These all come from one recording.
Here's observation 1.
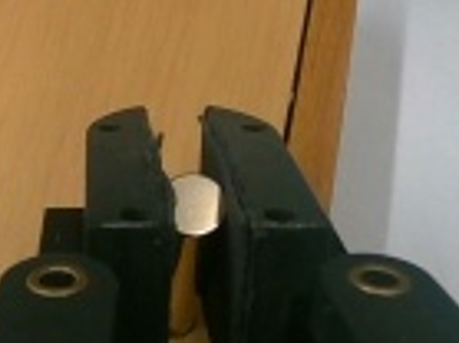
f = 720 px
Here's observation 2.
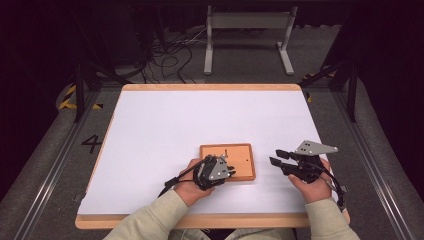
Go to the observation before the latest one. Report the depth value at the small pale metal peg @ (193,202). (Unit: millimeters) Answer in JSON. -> {"result_mm": 90}
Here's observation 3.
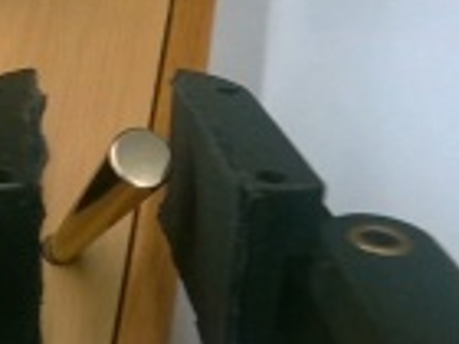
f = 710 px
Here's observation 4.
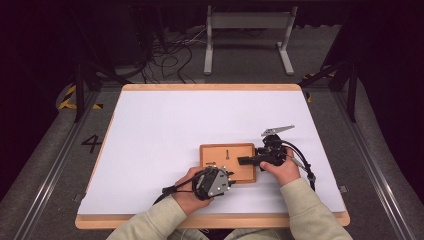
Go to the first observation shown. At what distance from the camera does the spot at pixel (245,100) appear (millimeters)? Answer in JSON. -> {"result_mm": 131}
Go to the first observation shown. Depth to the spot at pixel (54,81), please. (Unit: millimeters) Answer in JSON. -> {"result_mm": 132}
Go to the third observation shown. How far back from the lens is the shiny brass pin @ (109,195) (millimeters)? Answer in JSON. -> {"result_mm": 91}
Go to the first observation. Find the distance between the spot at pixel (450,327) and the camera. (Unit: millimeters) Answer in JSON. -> {"result_mm": 66}
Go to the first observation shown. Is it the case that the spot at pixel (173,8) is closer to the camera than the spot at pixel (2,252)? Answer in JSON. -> {"result": false}
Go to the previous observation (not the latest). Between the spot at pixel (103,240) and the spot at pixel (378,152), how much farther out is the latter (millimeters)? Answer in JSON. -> {"result_mm": 33}
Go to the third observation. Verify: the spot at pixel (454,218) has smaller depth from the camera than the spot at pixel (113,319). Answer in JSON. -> {"result": false}
